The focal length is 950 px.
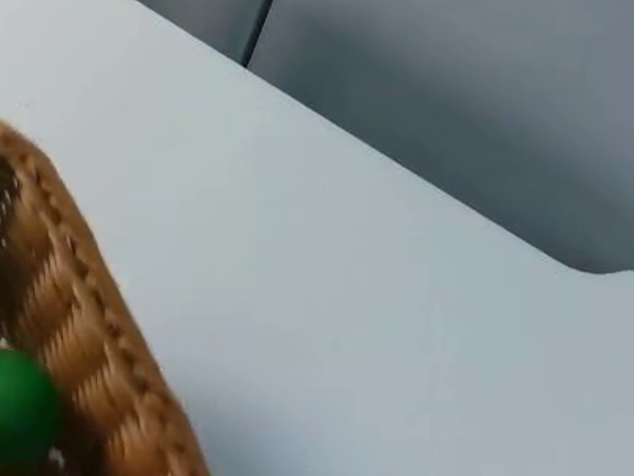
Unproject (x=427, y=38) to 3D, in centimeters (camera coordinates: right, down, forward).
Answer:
(6.1, -11.1, 55.5)

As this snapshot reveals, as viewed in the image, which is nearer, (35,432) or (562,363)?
(35,432)

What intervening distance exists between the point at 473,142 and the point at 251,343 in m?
0.21

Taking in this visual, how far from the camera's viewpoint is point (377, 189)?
535 millimetres

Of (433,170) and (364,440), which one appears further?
(433,170)

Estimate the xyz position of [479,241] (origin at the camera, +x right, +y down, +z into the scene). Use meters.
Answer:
(0.090, 0.002, 0.542)

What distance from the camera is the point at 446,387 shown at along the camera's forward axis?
0.49 metres

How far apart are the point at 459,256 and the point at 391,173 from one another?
60mm

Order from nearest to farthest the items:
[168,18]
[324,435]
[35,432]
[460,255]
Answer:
[35,432] < [324,435] < [460,255] < [168,18]

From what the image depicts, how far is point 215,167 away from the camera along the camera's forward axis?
1.664 feet

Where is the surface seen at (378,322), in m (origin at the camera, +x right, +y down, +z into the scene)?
(0.032, 0.044, 0.498)

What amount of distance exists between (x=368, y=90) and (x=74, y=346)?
29.3 cm

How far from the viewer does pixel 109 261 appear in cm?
46.3

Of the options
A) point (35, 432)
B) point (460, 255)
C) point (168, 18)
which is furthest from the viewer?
point (168, 18)

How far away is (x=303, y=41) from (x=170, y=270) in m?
0.19

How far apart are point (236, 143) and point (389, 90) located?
0.393ft

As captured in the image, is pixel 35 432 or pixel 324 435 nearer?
pixel 35 432

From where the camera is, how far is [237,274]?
483mm

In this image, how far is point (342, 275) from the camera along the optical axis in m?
0.50

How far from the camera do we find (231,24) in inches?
23.66

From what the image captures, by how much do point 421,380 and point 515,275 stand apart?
91mm

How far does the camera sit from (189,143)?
0.51 metres

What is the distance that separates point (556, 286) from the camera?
1.790 feet
